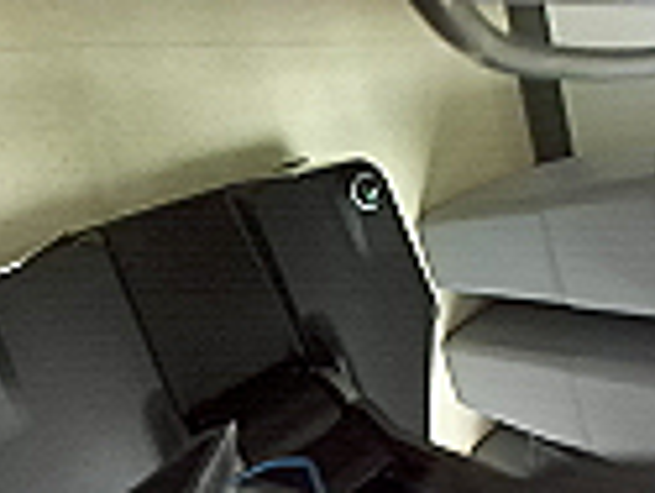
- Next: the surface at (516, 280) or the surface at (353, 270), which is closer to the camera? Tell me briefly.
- The surface at (353, 270), I think.
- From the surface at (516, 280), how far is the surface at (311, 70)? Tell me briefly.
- That's roughly 60.2 cm.
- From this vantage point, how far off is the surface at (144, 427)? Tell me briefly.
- It's roughly 50.3 cm from the lens.
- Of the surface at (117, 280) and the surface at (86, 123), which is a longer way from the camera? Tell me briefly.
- The surface at (86, 123) is further.
